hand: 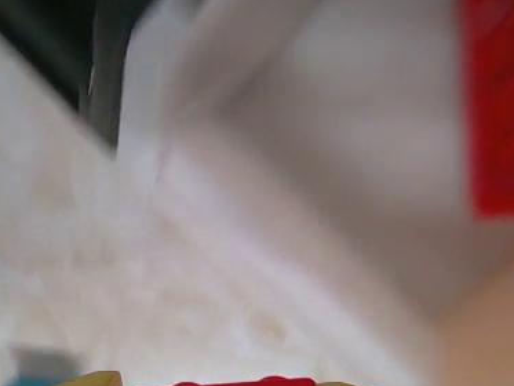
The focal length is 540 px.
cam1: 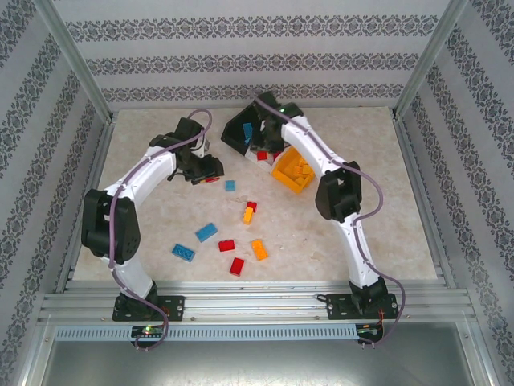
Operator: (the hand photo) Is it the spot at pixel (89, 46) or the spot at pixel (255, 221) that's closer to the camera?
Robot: spot at pixel (89, 46)
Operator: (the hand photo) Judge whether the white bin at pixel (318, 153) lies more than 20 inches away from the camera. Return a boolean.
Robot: false
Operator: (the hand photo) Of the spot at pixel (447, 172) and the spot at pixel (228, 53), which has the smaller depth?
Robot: spot at pixel (228, 53)
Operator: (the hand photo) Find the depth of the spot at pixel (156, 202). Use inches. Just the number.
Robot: 7.8
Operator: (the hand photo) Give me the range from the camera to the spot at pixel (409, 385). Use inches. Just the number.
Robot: 7.5
